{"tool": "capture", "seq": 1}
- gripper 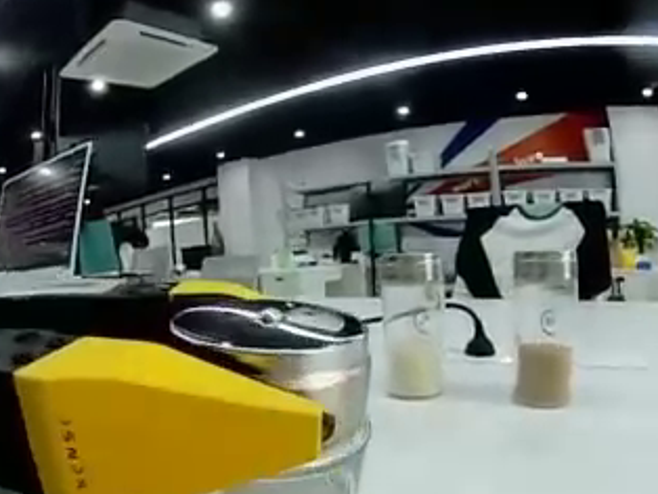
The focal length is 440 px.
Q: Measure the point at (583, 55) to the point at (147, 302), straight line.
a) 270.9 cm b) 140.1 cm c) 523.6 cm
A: c
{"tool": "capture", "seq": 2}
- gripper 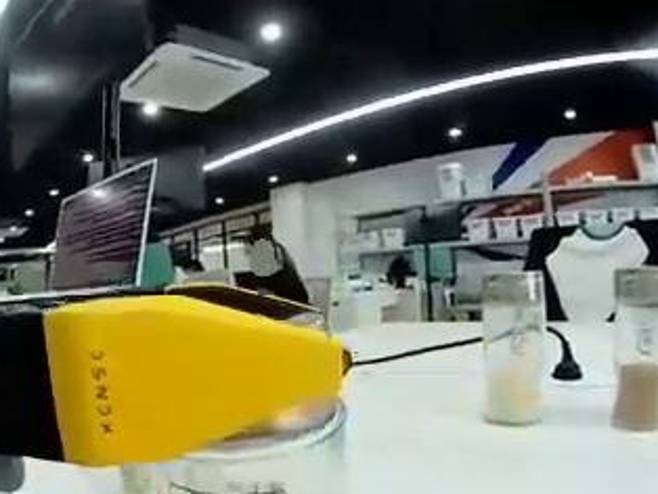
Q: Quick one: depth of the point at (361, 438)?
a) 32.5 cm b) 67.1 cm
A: a
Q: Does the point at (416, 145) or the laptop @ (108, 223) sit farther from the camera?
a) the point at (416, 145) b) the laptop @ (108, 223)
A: a
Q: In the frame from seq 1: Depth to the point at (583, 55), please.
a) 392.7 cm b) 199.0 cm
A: a
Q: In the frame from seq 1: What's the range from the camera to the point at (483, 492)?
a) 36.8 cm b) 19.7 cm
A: b
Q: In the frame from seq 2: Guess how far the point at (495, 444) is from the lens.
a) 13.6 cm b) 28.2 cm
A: b
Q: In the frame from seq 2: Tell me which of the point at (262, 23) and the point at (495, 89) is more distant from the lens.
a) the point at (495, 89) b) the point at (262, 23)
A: a
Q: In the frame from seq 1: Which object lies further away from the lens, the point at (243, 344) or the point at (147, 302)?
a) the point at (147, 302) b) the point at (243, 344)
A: a
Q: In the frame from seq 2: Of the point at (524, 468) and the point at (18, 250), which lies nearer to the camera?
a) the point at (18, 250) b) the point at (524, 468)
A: b
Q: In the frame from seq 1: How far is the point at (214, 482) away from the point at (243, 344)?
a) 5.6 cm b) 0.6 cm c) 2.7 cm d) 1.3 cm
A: c
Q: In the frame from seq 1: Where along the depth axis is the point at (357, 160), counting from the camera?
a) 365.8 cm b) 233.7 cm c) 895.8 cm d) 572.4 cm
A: d
